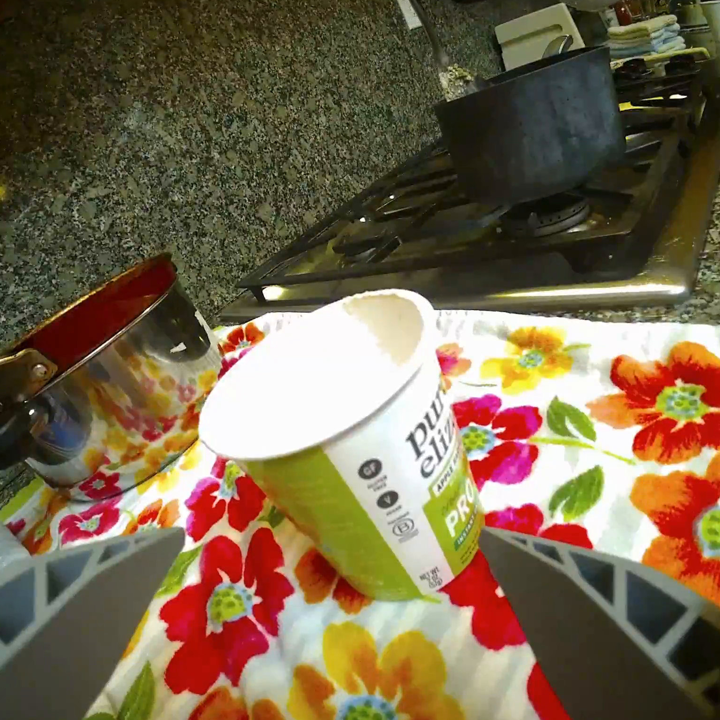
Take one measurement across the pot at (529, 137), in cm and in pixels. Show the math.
True size ~ 13.1 cm
Edge pixels: (451, 157), (618, 104)
Size in pixels = sqrt((618 - 451)**2 + (157 - 104)**2) = 175 px
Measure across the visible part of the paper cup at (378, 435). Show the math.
True size ~ 6.6 cm
Edge pixels: (295, 523), (439, 372)
Size in pixels = sqrt((439 - 295)**2 + (523 - 372)**2) = 209 px
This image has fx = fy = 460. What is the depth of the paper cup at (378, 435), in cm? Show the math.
Depth = focal length * true size / size in pixels = 460 * 6.6 / 209 = 14.5 cm
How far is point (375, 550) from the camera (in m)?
0.151
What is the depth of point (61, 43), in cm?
46.2
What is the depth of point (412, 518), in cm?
14.4
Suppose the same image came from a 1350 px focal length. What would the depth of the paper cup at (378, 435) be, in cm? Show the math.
Depth = focal length * true size / size in pixels = 1350 * 6.6 / 209 = 42.6 cm
